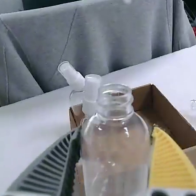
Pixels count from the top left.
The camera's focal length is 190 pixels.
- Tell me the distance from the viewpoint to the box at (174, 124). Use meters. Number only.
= 0.294
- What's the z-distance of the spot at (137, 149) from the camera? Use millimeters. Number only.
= 110
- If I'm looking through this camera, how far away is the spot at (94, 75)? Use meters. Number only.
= 0.221
